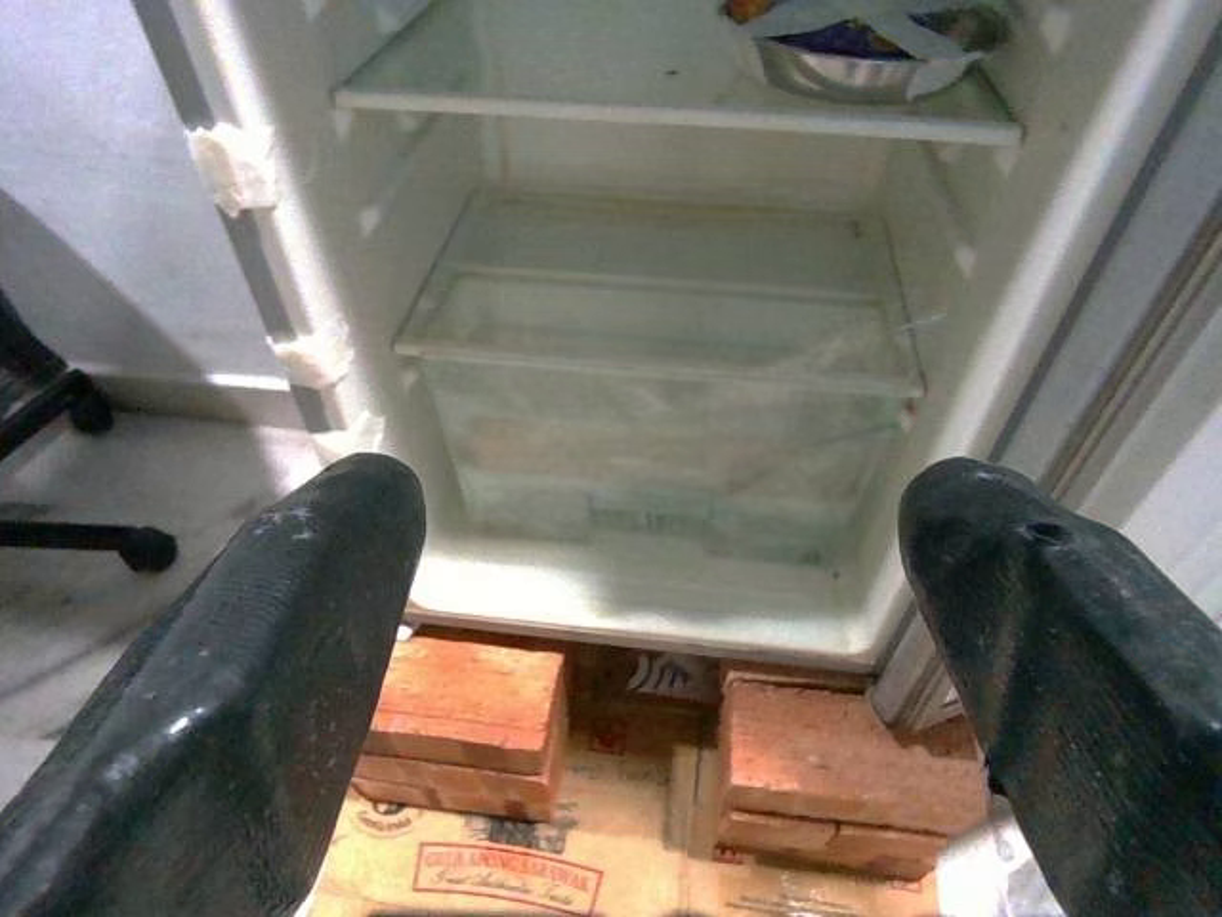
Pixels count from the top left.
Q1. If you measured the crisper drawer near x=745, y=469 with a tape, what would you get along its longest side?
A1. Somewhere around 34.2 centimeters.

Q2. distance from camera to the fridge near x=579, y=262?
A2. It's roughly 66.3 centimeters from the lens.

